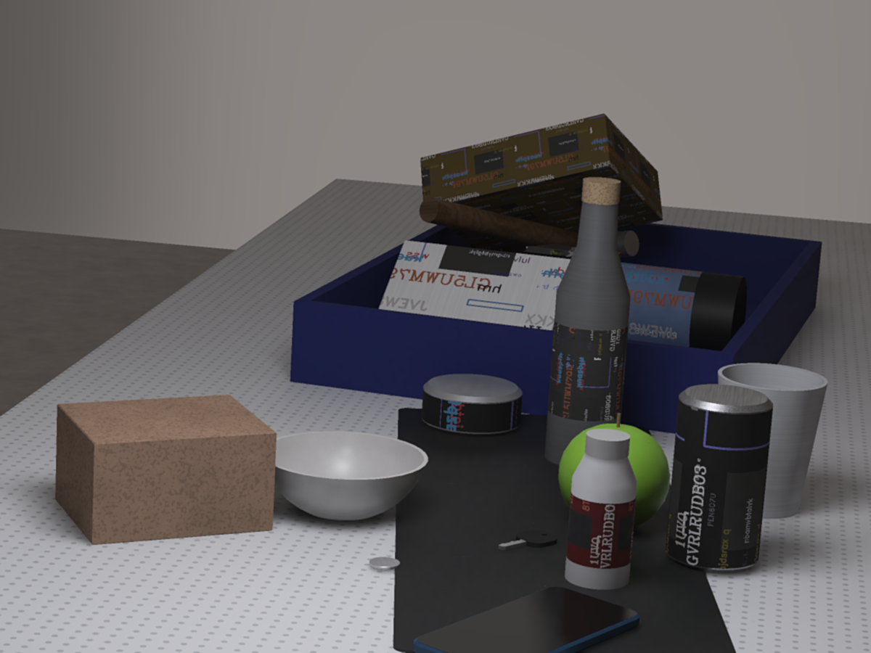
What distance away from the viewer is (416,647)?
4.408 feet

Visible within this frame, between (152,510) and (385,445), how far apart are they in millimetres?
214

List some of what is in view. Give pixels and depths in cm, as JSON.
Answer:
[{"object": "box", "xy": [544, 177], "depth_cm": 217.8}, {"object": "bottle", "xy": [589, 325], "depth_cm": 173.3}]

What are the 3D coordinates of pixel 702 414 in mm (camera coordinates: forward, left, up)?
(1504, -184, -61)

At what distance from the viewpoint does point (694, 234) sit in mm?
2445

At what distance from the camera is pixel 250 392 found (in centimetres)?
193.6

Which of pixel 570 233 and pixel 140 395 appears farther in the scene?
pixel 570 233

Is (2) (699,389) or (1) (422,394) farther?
(1) (422,394)

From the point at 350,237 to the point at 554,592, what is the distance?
1279 mm

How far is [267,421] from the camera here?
1847mm

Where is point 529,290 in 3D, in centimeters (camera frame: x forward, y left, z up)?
(199.7, -8.6, 3.3)

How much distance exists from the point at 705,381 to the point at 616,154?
387 millimetres

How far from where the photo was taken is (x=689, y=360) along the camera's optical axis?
1.87 meters

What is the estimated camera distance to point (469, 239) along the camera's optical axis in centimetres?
231.5

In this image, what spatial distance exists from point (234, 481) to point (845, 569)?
44.1 centimetres

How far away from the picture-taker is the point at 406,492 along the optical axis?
159.2 centimetres

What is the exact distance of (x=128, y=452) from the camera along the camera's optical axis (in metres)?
1.51

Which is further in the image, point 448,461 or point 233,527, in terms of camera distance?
point 448,461
